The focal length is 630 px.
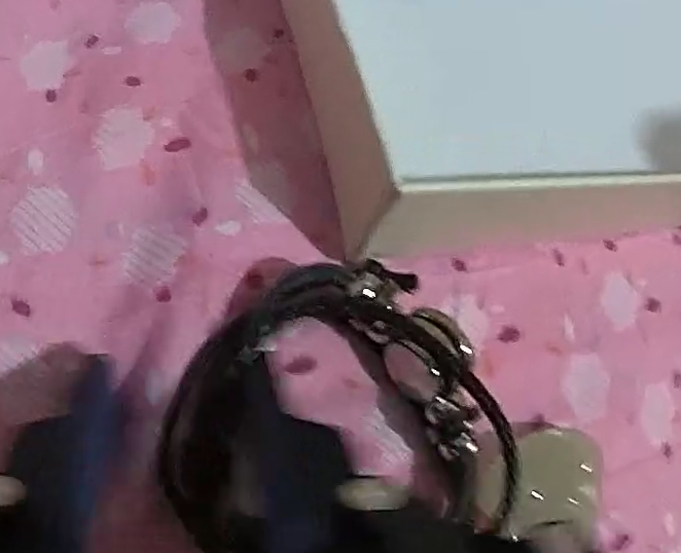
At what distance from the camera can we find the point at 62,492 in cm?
7.7

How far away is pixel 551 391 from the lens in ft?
0.49

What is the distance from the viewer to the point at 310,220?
148 millimetres

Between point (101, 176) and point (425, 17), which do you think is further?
point (425, 17)

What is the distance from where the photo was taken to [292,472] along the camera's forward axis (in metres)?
0.09

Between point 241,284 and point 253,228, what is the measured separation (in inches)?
0.55

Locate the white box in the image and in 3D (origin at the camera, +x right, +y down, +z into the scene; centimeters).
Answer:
[590, 205], at (6.1, -1.6, 14.5)

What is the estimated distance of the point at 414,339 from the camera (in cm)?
13.6

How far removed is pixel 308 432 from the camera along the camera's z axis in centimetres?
10.0

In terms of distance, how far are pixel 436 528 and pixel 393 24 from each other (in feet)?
0.49

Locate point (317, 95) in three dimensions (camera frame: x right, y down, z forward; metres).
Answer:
(-0.005, -0.044, 0.153)

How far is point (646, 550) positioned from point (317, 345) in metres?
0.10

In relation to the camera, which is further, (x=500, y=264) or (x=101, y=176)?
(x=500, y=264)

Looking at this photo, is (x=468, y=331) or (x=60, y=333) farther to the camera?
(x=468, y=331)

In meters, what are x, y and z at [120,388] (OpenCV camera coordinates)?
(-0.043, 0.023, 0.121)

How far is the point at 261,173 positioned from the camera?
15.0 cm

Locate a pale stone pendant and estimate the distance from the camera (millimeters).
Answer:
(554,470), 137 millimeters

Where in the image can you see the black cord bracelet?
[385,346]

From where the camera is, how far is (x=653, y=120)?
0.20 m

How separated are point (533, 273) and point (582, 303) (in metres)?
0.02
